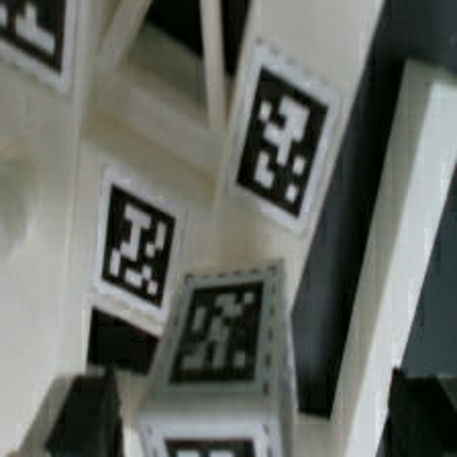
Determine the vector, in cm, from the camera's origin to the square tag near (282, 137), with components along x right, y down, z forward.
=> [1.5, -1.5, 9.8]
